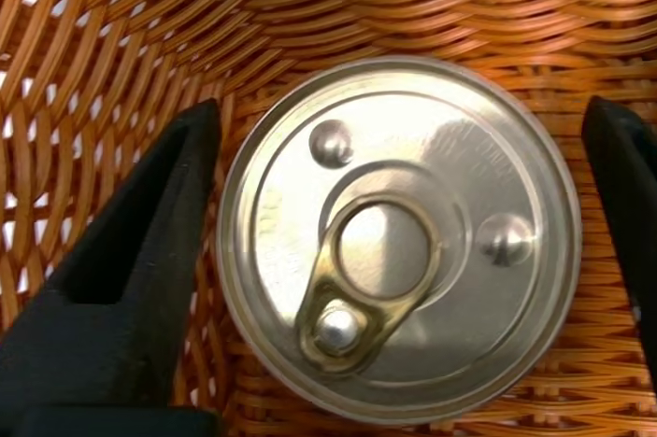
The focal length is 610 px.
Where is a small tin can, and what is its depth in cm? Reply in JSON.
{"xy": [402, 232], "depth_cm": 11.3}
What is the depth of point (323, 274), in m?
0.113
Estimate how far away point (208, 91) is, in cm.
15.0
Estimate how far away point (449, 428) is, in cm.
14.0
